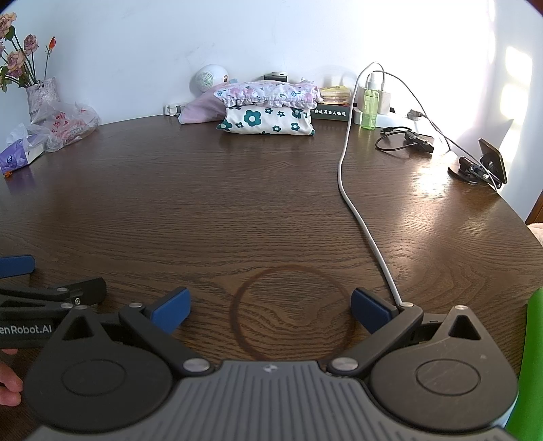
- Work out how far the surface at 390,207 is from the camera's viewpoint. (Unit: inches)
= 9.7
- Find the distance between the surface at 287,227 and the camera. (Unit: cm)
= 21.9
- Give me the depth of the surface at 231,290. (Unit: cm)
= 16.5
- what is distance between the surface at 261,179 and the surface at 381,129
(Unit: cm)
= 33.5
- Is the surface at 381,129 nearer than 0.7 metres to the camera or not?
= yep
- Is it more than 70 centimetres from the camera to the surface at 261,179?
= nope
